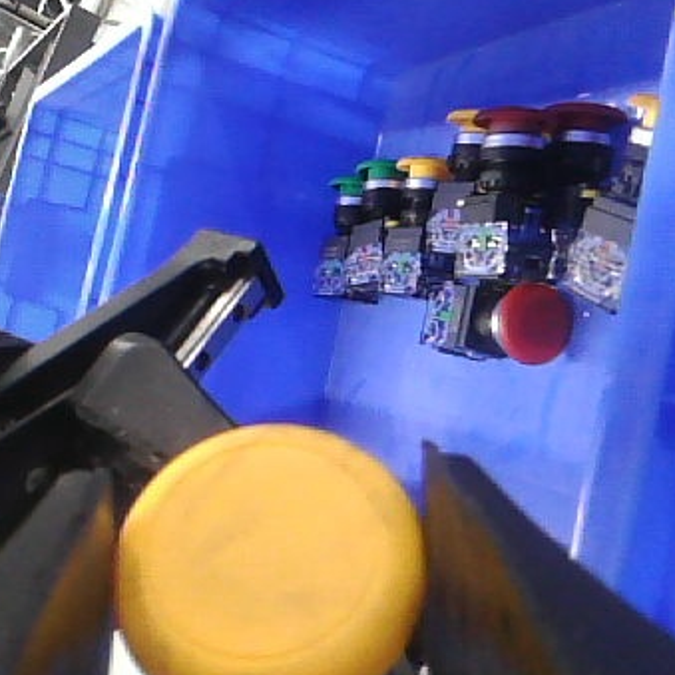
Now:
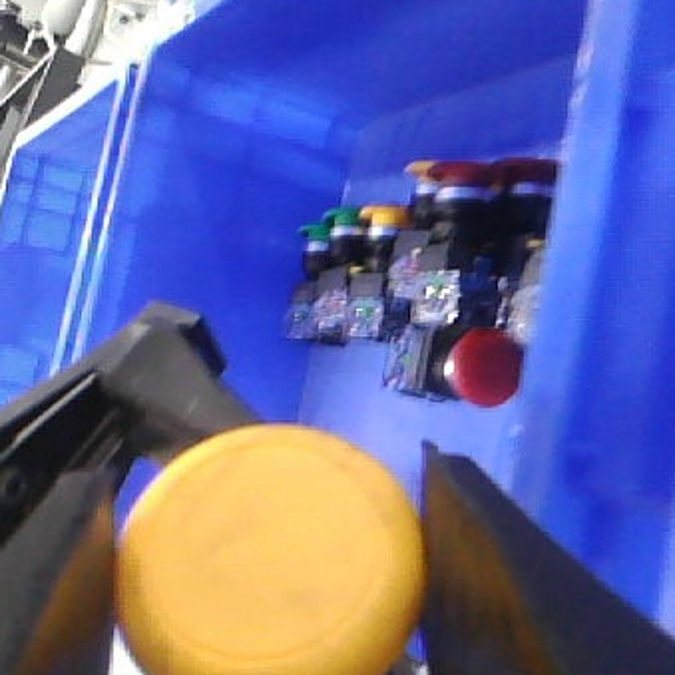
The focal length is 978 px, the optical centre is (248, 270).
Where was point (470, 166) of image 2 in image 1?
[521, 111]
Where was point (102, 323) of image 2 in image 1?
[129, 271]
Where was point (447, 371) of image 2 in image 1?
[490, 328]
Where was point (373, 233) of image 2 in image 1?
[410, 186]
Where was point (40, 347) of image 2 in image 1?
[60, 303]
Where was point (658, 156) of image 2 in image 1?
out of view
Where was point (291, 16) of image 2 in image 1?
out of view
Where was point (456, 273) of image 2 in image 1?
[504, 225]
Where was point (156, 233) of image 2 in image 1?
[183, 186]
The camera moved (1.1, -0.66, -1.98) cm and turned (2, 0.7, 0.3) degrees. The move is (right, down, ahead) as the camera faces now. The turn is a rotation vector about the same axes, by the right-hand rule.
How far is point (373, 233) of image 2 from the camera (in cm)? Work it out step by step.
Same point in image 1: (410, 186)
Lens distortion: small
With the camera's turn undone = (410, 186) rotated by (-2, -0.7, -0.3) degrees = (397, 220)
Shift in x = 397 − 373 = 24 px
Pixels from centre = 397 − 248 = 149 px
Depth = (focal length × move right − pixels from centre × move ahead) ÷ shift = (978 × 1.1 − 149 × (-1.98)) ÷ 24 = (1075.8 − (-295.02)) ÷ 24 = 1370.82 ÷ 24 = 57.1 cm
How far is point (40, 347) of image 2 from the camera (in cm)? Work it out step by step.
Same point in image 1: (60, 303)
Lens distortion: small
With the camera's turn undone = (60, 303) rotated by (-2, -0.7, -0.3) degrees = (47, 338)
Shift in y = 338 − 347 = -9 px, too small to triangulate
Estimated depth ≈ 106.8 cm
